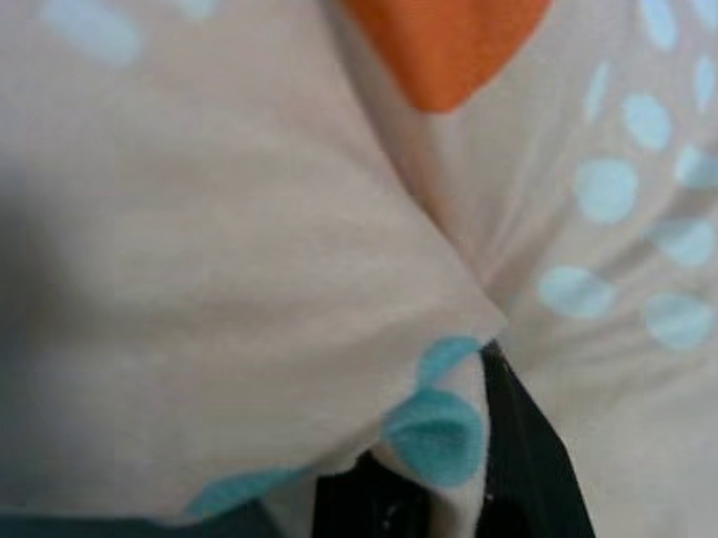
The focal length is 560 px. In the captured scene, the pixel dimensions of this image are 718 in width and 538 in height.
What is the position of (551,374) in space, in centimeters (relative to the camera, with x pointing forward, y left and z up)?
(10.1, -3.5, -1.9)

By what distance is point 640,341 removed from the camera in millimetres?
107

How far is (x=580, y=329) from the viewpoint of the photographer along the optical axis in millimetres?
102

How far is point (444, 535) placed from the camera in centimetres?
6.9

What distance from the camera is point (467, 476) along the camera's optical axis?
0.070 metres

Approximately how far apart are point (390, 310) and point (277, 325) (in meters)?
0.014

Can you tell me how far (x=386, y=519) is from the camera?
0.066 metres

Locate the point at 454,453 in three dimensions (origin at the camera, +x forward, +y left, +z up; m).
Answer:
(0.069, -0.012, -0.023)

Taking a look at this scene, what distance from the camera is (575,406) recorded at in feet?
0.340

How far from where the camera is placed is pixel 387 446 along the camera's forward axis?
6.8 cm

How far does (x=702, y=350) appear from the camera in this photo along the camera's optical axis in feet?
0.371

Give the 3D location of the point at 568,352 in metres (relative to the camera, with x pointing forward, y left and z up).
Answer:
(0.102, -0.039, -0.015)

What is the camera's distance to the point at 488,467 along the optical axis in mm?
70

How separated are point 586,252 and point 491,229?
0.077 ft
